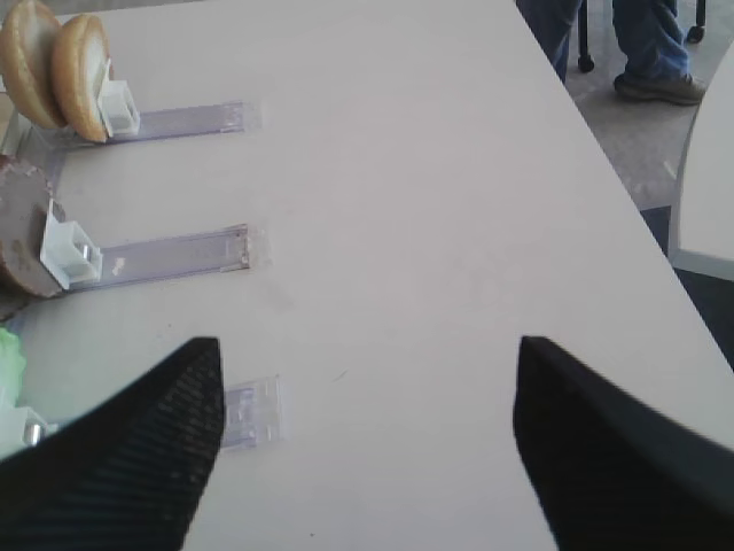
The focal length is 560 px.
Relative to my fingers, the bun located at (80, 57) is on my left.
In the tool frame, the up-or-down offset from the tool line to the bun located at (80, 57) is 5.2 centimeters up.
From where the picture was taken, the bun located at (80, 57) is about 41.2 centimeters away.
